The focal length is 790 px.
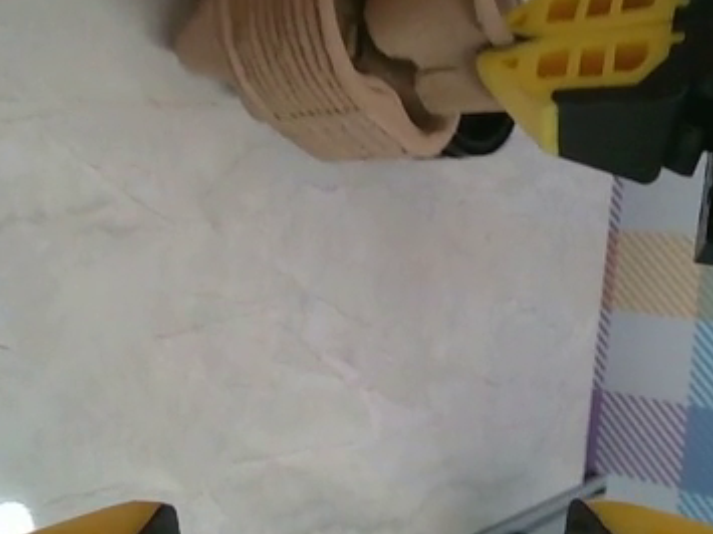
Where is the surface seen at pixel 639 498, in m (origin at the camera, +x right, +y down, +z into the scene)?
(0.299, 0.245, 0.832)

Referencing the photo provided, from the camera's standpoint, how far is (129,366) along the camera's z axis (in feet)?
1.081

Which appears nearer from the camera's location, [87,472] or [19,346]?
[19,346]

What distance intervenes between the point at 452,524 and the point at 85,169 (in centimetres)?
39.2

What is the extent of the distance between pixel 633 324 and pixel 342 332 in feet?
1.652

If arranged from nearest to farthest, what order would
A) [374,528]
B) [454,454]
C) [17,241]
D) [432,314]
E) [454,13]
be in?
1. [454,13]
2. [17,241]
3. [374,528]
4. [432,314]
5. [454,454]

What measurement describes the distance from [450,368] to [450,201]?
116 mm

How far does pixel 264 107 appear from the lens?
287 mm

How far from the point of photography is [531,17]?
24.3 centimetres

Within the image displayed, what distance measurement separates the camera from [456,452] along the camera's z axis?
570mm

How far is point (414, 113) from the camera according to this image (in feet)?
0.950

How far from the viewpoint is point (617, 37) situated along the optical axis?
22.4 centimetres

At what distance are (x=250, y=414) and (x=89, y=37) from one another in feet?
0.628

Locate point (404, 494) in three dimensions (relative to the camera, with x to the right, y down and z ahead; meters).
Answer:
(0.031, 0.148, 0.517)

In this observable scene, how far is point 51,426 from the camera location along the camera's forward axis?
302mm

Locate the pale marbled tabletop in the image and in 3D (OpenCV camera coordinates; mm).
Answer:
(97, 302), at (-102, 14, 313)

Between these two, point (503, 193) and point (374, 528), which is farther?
point (503, 193)

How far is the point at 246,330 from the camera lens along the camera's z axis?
15.11 inches
